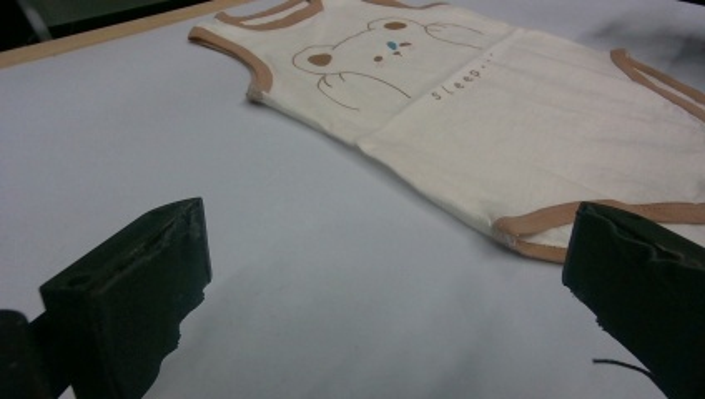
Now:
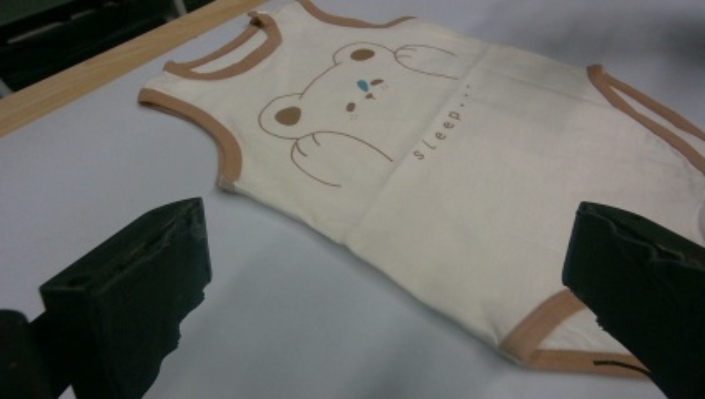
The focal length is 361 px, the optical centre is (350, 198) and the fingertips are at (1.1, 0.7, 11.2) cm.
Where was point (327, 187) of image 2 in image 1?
[346, 109]
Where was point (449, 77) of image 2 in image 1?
[474, 47]
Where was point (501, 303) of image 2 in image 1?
[500, 203]
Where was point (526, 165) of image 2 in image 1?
[539, 113]
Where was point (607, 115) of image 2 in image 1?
[627, 86]
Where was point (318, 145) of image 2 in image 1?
[343, 81]
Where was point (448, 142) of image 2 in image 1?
[465, 90]
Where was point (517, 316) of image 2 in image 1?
[514, 213]
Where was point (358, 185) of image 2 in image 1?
[375, 110]
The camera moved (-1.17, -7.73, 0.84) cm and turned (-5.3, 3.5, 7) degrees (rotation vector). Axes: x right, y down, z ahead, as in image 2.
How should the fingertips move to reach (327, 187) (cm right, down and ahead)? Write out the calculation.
In image 1: (346, 109)
Lens distortion: small
With the camera's turn undone = (346, 109) rotated by (5.3, -3.5, -7) degrees = (310, 75)
Shift in y = 75 − 187 = -112 px
Pixels from centre = 75 − 198 = -123 px
Depth = (focal length × move down − pixels from centre × move ahead) / shift = (361 × (-7.73) − (-123) × 0.84) / (-112) = (-2790.53 − (-103.32)) / (-112) = -2687.21 / (-112) = 24.0 cm
Right of the camera = (x − centre x) × depth / focal length = (327 − 350) × 24.0 / 361 = -1.5 cm
Down from the camera = (y − centre y) × depth / focal length = (187 − 198) × 24.0 / 361 = -0.7 cm
Offset = (right, down, depth) − fingertips = (-1.5, -0.7, 24.0) − (1.1, 0.7, 11.2) = (-2.6, -1.4, 12.8) cm
Between the fingers? no
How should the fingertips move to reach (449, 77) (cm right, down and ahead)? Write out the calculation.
In image 1: (474, 47)
Lens distortion: small
With the camera's turn undone = (474, 47) rotated by (5.3, -3.5, -7) degrees = (433, -4)
Shift in y = -4 − 77 = -81 px
Pixels from centre = -4 − 198 = -202 px
Depth = (focal length × move down − pixels from centre × move ahead) / shift = (361 × (-7.73) − (-202) × 0.84) / (-81) = (-2790.53 − (-169.68)) / (-81) = -2620.85 / (-81) = 32.4 cm
Right of the camera ≈ 8.9 cm
Down from the camera ≈ -11.0 cm
Offset = (right, down, depth) − fingertips = (8.9, -11.0, 32.4) − (1.1, 0.7, 11.2) = (7.8, -11.7, 21.2) cm
Between the fingers? no
